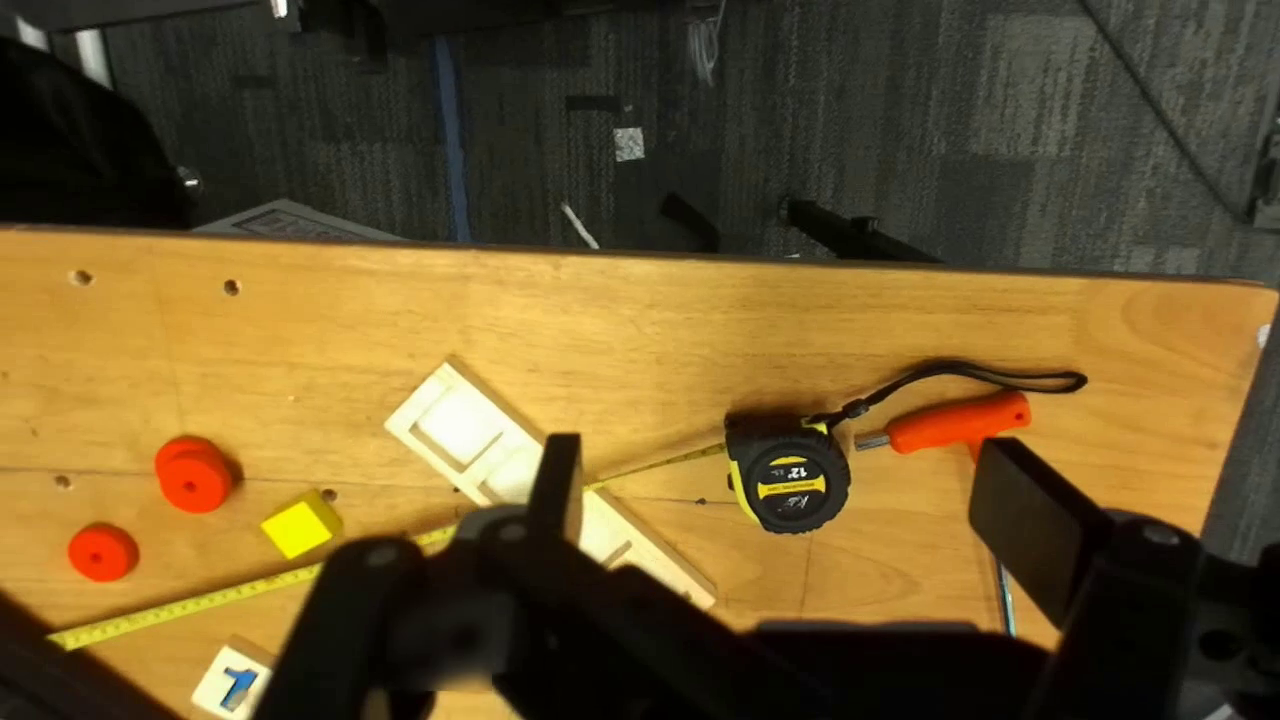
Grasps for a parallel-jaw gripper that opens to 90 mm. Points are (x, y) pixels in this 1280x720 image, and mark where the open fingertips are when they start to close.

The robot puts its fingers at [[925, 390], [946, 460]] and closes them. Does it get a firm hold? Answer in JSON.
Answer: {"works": true}

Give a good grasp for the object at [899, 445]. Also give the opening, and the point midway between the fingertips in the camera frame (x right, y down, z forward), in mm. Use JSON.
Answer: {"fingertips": [[940, 390], [961, 446]], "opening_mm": 40, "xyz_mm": [174, 31, 416]}

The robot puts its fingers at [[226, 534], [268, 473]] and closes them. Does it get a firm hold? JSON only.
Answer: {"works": false, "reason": "slips"}

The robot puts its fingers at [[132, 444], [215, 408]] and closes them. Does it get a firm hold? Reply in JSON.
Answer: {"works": false, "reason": "misses"}

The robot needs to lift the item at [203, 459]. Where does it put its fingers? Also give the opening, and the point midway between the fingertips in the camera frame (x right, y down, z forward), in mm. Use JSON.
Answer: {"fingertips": [[158, 424], [245, 507]], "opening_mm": 67, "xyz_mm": [-256, 60, 426]}

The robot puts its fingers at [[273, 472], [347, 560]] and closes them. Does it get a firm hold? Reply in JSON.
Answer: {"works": true}

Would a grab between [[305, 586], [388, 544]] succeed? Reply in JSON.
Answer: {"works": false, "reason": "misses"}

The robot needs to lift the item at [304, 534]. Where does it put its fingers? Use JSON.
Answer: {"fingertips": [[284, 473], [331, 557]]}

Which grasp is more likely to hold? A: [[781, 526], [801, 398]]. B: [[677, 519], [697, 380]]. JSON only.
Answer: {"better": "A", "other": "misses"}

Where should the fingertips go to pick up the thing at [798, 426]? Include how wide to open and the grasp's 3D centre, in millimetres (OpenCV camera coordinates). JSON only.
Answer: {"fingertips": [[707, 462], [861, 463]], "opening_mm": 87, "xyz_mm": [79, 56, 414]}

